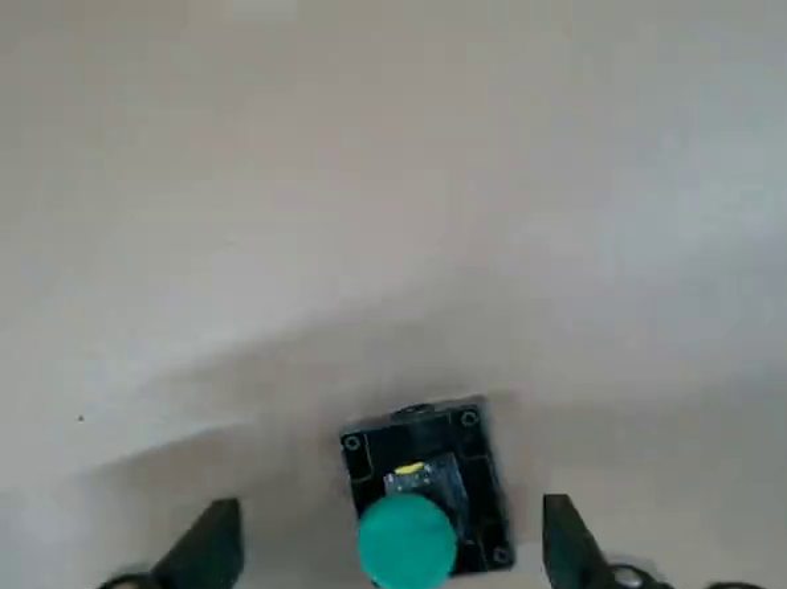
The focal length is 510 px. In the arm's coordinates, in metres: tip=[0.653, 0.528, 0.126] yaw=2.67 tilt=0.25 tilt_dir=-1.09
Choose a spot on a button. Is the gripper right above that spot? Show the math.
Button: at (420, 510)
Spot straight below the gripper: (444, 442)
Offset right in the image ≈ -0.003 m
Offset up in the image ≈ -0.020 m
Image right, in the arm's axes = (cos(yaw), sin(yaw)) = (cos(2.67), sin(2.67)) = (-0.891, 0.454)
Image up, in the arm's axes = (-sin(yaw), cos(yaw)) = (-0.454, -0.891)
Move = offset right × image right + offset up × image up = -0.003 × (-0.891, 0.454) + (-0.020) × (-0.454, -0.891) = (0.012, 0.016) m
Target = tip + move = (0.653, 0.528) + (0.012, 0.016) = (0.665, 0.544) m
Distance to move = √(0.012² + 0.016²) = 0.02000 m
Lined up (within 0.02 m)? 0.02000 ≥ 0.02, so no
